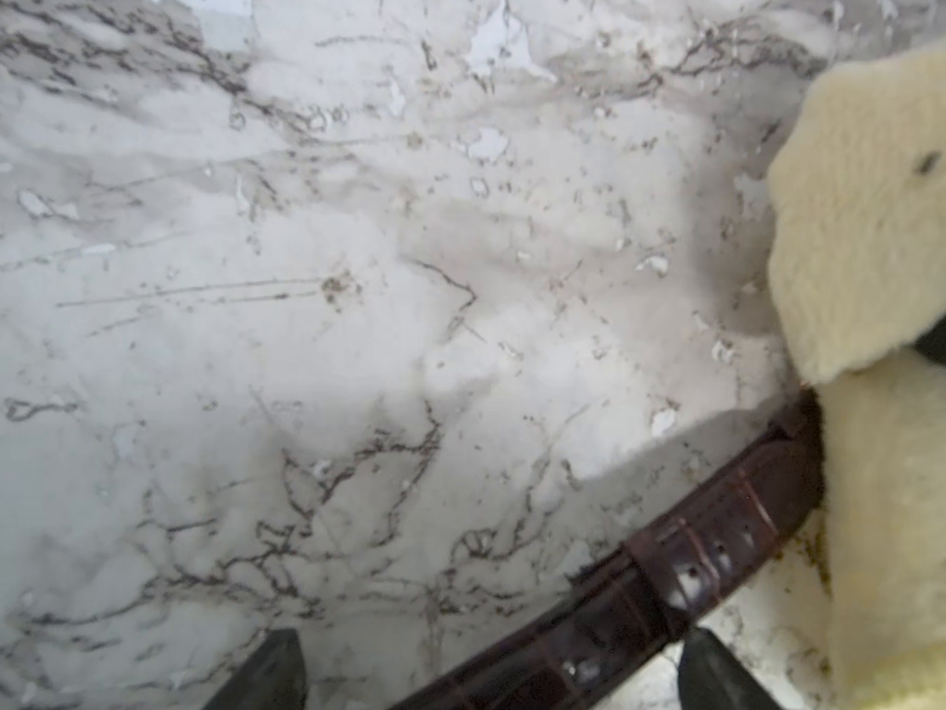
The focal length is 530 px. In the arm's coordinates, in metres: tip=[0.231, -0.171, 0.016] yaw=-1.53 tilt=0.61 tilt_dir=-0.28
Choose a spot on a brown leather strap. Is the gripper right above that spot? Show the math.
Brown leather strap: pixel (659, 580)
Where the gripper would land: (476, 640)
Gap right in the picture ~ 0.034 m
Gap up in the picture ~ 0.010 m
Picture right, in the arm's axes = (cos(yaw), sin(yaw)) = (cos(-1.53), sin(-1.53)) = (0.041, -0.999)
Picture up, in the arm's axes = (-sin(yaw), cos(yaw)) = (0.999, 0.041)
Move = gap right * picture right + gap up * picture up = 0.034 * (0.041, -0.999) + 0.010 * (0.999, 0.041) = (0.011, -0.034) m
New position = tip + move = (0.231, -0.171) + (0.011, -0.034) = (0.242, -0.205) m
Length of the move = sqrt(0.011**2 + (-0.034)**2) = 0.036 m
Lined up (within 0.02 m)? 0.036 >= 0.02, so no
